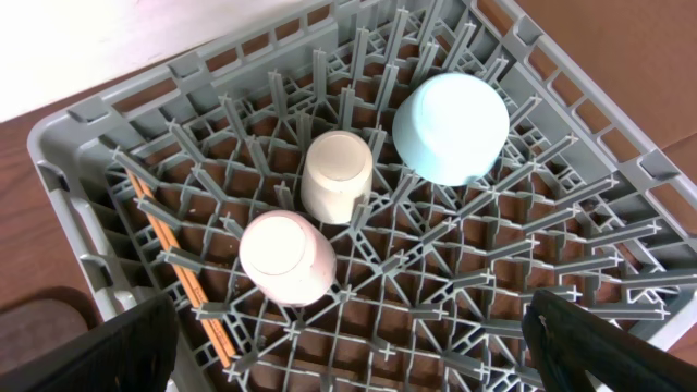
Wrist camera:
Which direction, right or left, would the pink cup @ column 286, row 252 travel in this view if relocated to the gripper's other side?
right
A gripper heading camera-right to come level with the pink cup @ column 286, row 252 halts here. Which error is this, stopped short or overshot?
overshot
